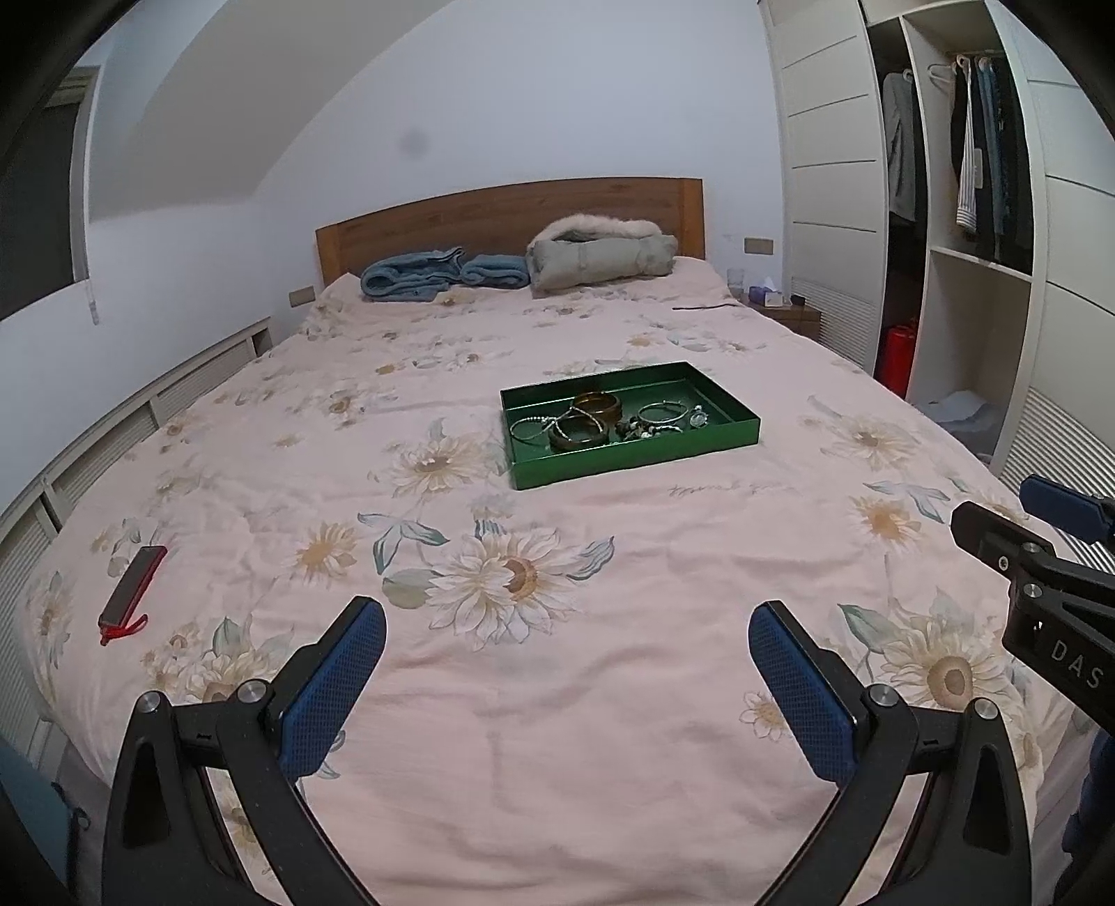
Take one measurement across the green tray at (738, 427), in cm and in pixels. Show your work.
True size ≈ 31.2 cm
Edges: (505, 442), (735, 398)
Apparent size = √((735 - 505)² + (442 - 398)²) = 234 px
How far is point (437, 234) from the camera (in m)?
1.671
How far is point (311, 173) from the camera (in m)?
1.449
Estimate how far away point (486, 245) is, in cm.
171.4
